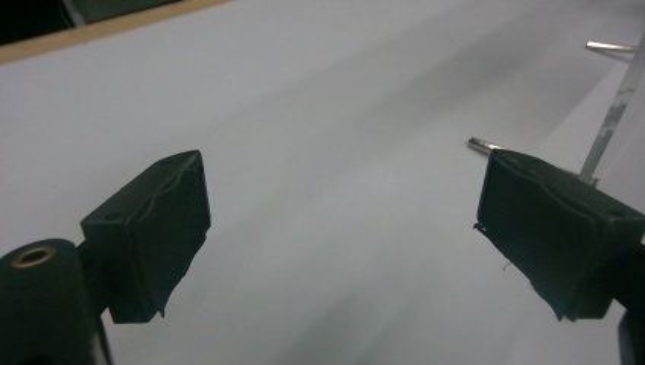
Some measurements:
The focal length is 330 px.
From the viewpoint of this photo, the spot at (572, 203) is 6.8 centimeters away.
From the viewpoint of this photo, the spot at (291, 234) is 16.4 centimeters away.
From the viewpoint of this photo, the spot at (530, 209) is 7.8 centimeters away.
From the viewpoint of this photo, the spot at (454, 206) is 17.8 centimeters away.
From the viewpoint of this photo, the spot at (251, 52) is 30.2 centimeters away.
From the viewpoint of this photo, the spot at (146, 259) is 6.8 centimeters away.
